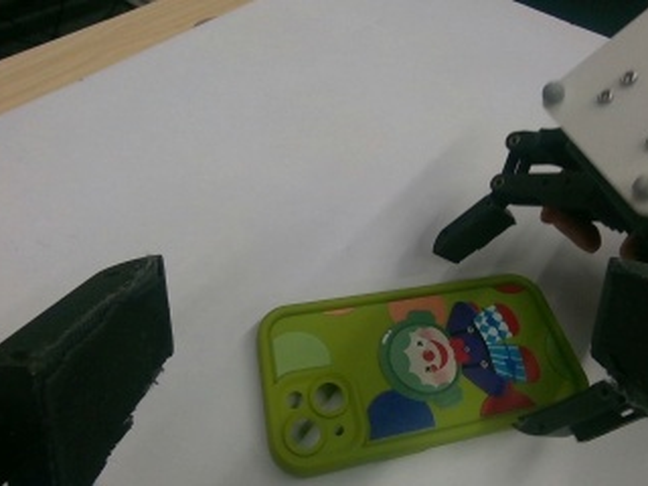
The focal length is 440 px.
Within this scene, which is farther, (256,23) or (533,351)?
(256,23)

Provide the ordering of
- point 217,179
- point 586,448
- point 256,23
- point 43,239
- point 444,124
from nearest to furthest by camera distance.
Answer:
point 586,448 → point 43,239 → point 217,179 → point 444,124 → point 256,23

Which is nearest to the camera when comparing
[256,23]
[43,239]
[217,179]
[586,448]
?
[586,448]

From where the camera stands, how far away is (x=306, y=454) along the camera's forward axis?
0.179 metres

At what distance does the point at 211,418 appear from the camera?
0.196 m

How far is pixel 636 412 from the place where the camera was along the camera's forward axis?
15.4 centimetres

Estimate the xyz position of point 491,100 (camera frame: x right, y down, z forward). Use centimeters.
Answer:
(13.7, -11.7, 35.4)

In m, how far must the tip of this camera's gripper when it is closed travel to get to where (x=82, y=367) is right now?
0.070

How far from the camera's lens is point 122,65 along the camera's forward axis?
1.130 ft

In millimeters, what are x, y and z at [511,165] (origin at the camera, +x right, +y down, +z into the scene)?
(94, -39, 216)

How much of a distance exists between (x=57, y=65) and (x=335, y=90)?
23.5 cm

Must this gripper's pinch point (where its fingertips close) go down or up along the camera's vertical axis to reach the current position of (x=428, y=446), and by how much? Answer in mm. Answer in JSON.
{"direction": "down", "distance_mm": 79}

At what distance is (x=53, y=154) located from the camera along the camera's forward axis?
0.931ft

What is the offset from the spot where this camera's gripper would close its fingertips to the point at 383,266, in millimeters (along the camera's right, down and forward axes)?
(20, 6, 138)

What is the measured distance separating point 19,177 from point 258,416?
8.17 inches

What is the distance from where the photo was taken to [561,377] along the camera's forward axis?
205 mm

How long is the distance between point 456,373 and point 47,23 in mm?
1912

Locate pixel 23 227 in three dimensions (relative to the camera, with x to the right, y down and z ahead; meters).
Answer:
(-0.167, -0.008, 0.250)

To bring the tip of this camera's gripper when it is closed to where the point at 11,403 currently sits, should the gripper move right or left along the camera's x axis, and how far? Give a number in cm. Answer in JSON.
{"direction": "left", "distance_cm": 5.4}

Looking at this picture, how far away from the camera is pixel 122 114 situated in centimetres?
31.1

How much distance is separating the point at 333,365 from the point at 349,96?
221 mm

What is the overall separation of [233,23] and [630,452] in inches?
16.31

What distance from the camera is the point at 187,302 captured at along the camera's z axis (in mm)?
229

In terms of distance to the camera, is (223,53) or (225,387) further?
(223,53)

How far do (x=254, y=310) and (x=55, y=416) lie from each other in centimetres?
17.0

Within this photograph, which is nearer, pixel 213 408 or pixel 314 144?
pixel 213 408

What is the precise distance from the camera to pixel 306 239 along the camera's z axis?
258 millimetres
